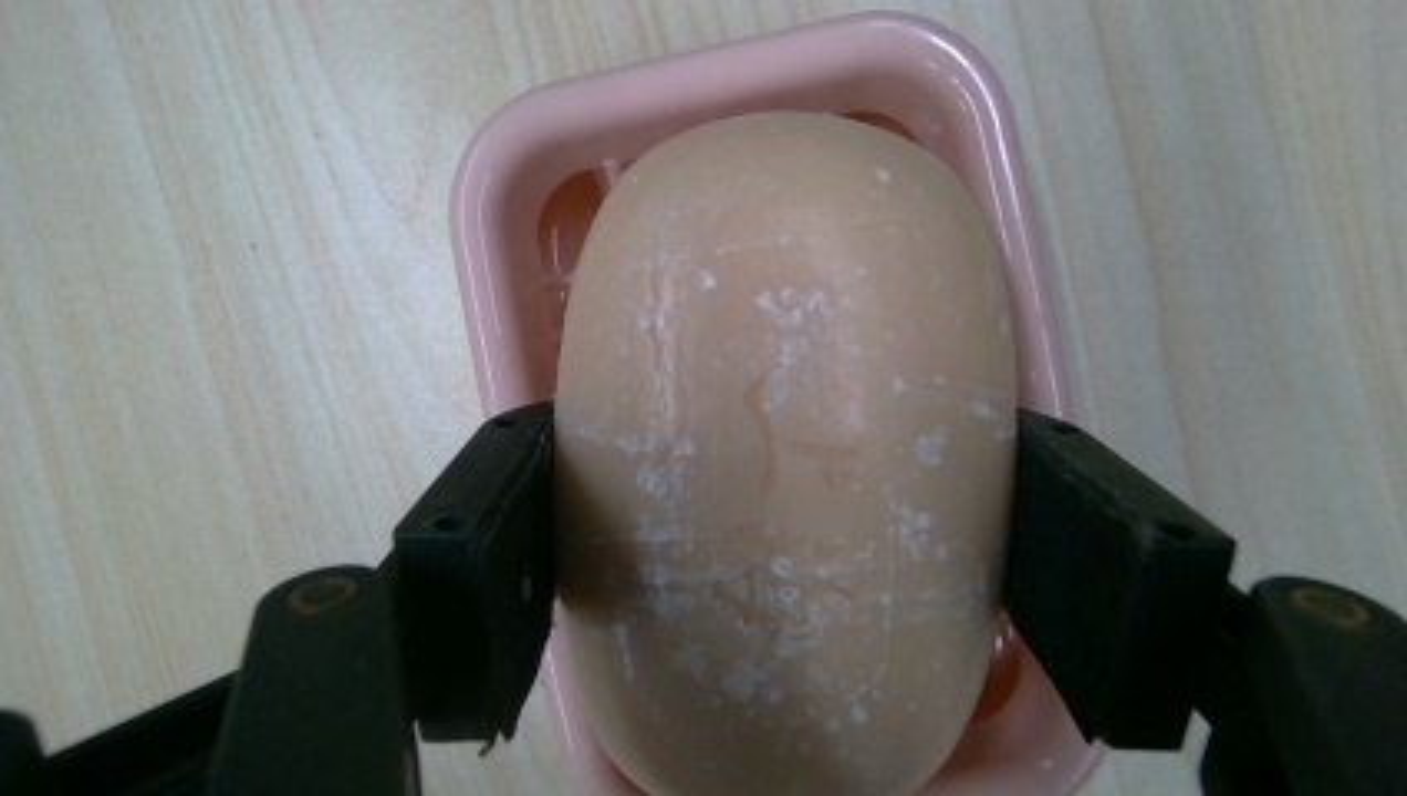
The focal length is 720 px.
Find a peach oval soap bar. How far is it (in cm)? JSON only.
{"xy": [788, 366], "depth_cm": 7.1}
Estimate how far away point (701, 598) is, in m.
0.073
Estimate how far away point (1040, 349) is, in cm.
10.5
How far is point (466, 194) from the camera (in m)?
0.108
